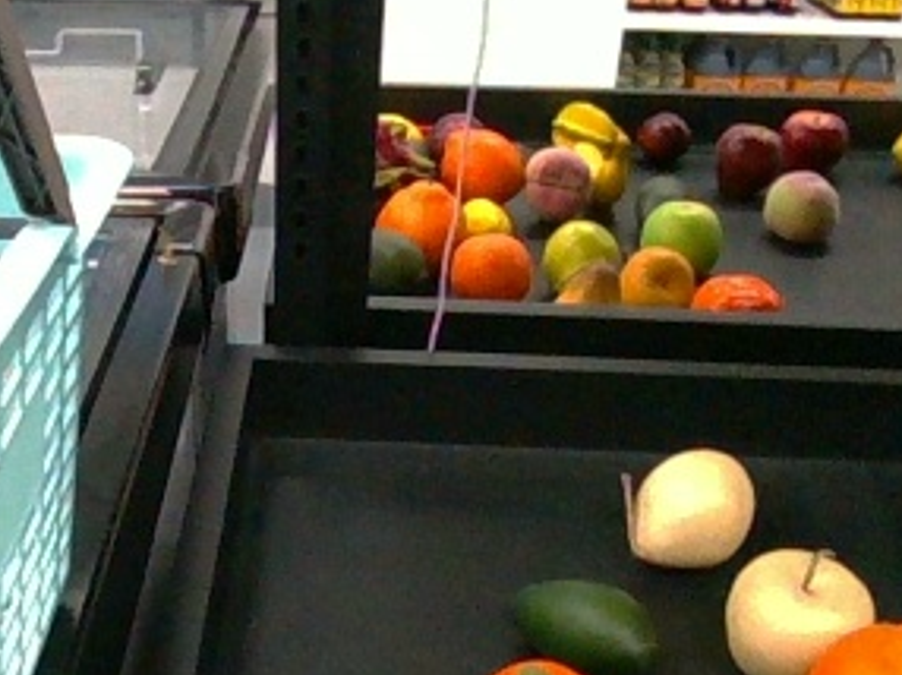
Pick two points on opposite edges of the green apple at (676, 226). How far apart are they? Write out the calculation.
Physical span ≈ 8.1 cm
Opposite edges: (651, 213), (720, 251)
Apparent span = √((720 − 651)² + (251 − 213)²) = 79 px
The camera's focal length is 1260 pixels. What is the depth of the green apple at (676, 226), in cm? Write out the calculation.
Distance = focal length × physical span / apparent span = 1260 × 8.1 / 79 = 129.2 cm
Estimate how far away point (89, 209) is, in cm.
40.5
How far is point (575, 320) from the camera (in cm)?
105.1
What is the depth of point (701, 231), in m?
1.29
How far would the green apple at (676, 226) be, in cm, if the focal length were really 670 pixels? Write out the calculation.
Distance = focal length × physical span / apparent span = 670 × 8.1 / 79 = 68.7 cm
